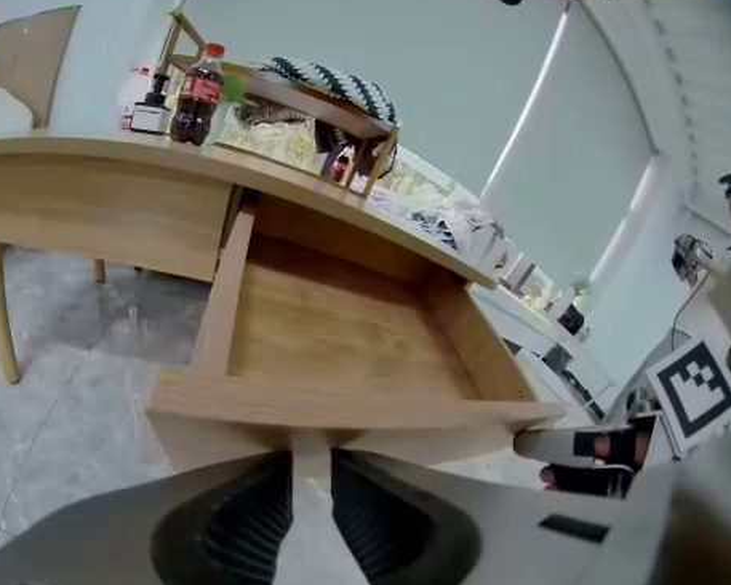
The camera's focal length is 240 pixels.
Q: I'd like to know the distance between the surface at column 495, row 202 and the surface at column 151, row 183. In m, please. Roughly is fine. Digits only.
A: 1.65
Q: I'd like to know the distance between the surface at column 535, row 349 and the surface at column 251, row 221. In m, please. Roughly is fine. Digits only.
A: 2.57
Q: I'd like to know the distance between the surface at column 104, row 403 and the surface at column 143, row 151. In m, please. Roughly is fine. Digits only.
A: 0.46
Q: Depth of the surface at column 104, row 403 from the viewer in m? Roughly is fine. Digits only.
A: 0.25
Q: How far is the surface at column 151, row 183 from me, looking through this camera in m? Roughly is fine. Digits only.
A: 0.17
